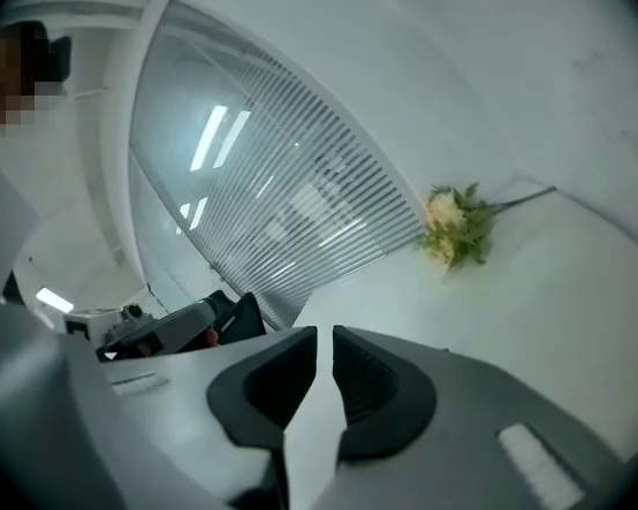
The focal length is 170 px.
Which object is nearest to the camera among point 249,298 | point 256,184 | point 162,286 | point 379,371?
point 379,371

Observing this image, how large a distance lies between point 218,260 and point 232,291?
250mm

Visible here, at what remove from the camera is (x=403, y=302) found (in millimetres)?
350

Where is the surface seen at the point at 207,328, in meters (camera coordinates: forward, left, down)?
(0.162, 0.117, 0.080)

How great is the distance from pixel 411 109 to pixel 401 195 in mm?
245

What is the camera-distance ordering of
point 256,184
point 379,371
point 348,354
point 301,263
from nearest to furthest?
1. point 379,371
2. point 348,354
3. point 256,184
4. point 301,263

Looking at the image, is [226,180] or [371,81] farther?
[226,180]

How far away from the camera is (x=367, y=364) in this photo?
0.239ft

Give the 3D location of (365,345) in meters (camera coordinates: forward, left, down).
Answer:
(0.080, -0.023, 0.045)

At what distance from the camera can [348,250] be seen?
2.095ft

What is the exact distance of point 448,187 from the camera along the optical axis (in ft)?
1.302

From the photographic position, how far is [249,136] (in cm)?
53.9

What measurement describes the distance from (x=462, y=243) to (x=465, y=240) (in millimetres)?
15

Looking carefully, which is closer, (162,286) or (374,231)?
(374,231)

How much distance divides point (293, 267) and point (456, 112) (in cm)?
82.0

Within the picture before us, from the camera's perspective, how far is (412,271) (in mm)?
403

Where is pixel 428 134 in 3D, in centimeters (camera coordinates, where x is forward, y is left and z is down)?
(35.2, -29.4, -31.7)

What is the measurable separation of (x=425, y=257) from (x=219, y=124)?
0.886 metres

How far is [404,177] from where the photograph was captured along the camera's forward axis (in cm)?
43.9

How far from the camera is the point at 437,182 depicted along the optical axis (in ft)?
1.323

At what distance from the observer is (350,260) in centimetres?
65.8

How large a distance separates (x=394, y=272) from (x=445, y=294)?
0.608 ft

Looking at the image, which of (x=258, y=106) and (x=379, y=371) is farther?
(x=258, y=106)
